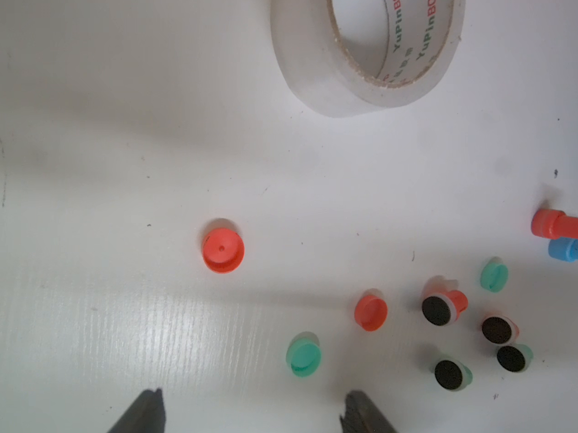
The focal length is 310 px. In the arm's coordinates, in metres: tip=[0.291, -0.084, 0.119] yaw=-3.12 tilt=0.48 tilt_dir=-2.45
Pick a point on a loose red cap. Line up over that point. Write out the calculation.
Loose red cap: pixel (222, 250)
Going straight down, the gripper lands at: (191, 289)
Gap right in the picture ≈ 0.020 m
Gap up in the picture ≈ 0.022 m
Picture right, in the arm's axes = (cos(yaw), sin(yaw)) = (cos(-3.12), sin(-3.12)) = (-1.000, -0.022)
Picture up, in the arm's axes = (-sin(yaw), cos(yaw)) = (0.022, -1.000)
Move = gap right * picture right + gap up * picture up = 0.020 * (-1.000, -0.022) + 0.022 * (0.022, -1.000) = (-0.020, -0.022) m
Goal = tip + move = (0.291, -0.084) + (-0.020, -0.022) = (0.271, -0.106) m
Distance to move = sqrt((-0.020)^2 + (-0.022)^2) = 0.030 m
Already lined up (within 0.02 m)? 0.030 >= 0.02, so no
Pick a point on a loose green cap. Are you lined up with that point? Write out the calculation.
Loose green cap: pixel (304, 354)
Going straight down, the gripper lands at: (191, 289)
Gap right in the picture ≈ 0.082 m
Gap up in the picture ≈ -0.060 m
Picture right, in the arm's axes = (cos(yaw), sin(yaw)) = (cos(-3.12), sin(-3.12)) = (-1.000, -0.022)
Picture up, in the arm's axes = (-sin(yaw), cos(yaw)) = (0.022, -1.000)
Move = gap right * picture right + gap up * picture up = 0.082 * (-1.000, -0.022) + (-0.060) * (0.022, -1.000) = (-0.083, 0.058) m
Goal = tip + move = (0.291, -0.084) + (-0.083, 0.058) = (0.208, -0.026) m
Distance to move = sqrt((-0.083)^2 + 0.058^2) = 0.101 m
Lined up (within 0.02 m)? 0.101 >= 0.02, so no
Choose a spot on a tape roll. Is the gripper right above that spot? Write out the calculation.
Tape roll: pixel (368, 35)
Going straight down, the gripper lands at: (191, 289)
Gap right in the picture ≈ 0.121 m
Gap up in the picture ≈ 0.149 m
Picture right, in the arm's axes = (cos(yaw), sin(yaw)) = (cos(-3.12), sin(-3.12)) = (-1.000, -0.022)
Picture up, in the arm's axes = (-sin(yaw), cos(yaw)) = (0.022, -1.000)
Move = gap right * picture right + gap up * picture up = 0.121 * (-1.000, -0.022) + 0.149 * (0.022, -1.000) = (-0.118, -0.152) m
Goal = tip + move = (0.291, -0.084) + (-0.118, -0.152) = (0.173, -0.236) m
Distance to move = sqrt((-0.118)^2 + (-0.152)^2) = 0.192 m
Lined up (within 0.02 m)? 0.192 >= 0.02, so no
